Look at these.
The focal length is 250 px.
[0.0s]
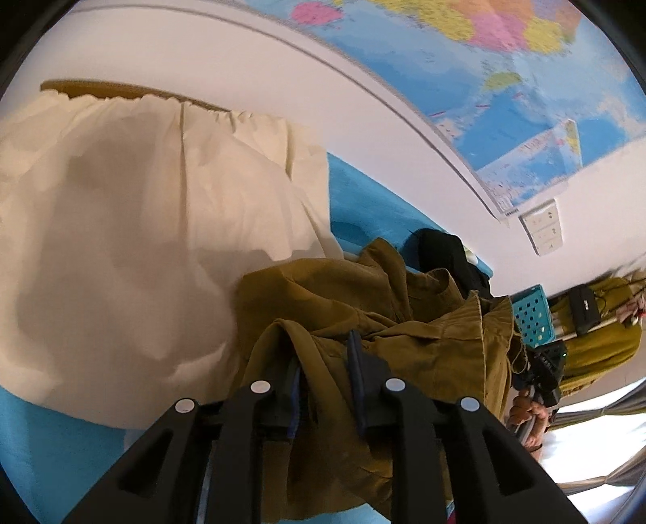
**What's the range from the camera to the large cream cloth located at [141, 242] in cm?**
10.4

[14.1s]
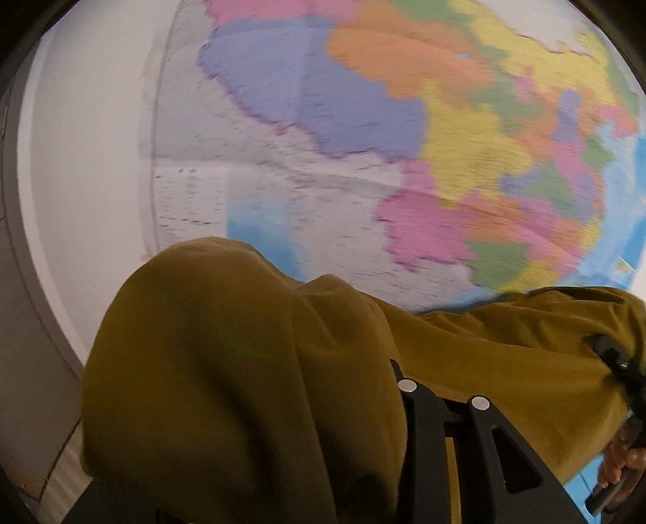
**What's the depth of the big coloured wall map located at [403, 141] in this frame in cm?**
22.0

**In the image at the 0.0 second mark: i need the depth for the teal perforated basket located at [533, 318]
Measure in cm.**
68.6

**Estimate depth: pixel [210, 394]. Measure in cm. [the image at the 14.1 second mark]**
6.1

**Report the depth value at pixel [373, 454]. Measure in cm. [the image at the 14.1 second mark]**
5.3

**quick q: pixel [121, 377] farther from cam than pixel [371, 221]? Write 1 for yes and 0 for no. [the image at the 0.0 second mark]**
0

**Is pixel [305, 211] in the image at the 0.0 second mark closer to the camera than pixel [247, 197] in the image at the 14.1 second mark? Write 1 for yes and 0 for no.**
1

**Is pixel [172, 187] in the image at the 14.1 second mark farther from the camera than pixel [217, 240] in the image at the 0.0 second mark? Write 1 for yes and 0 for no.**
1

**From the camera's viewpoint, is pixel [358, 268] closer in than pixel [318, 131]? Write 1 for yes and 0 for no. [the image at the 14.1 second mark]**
0

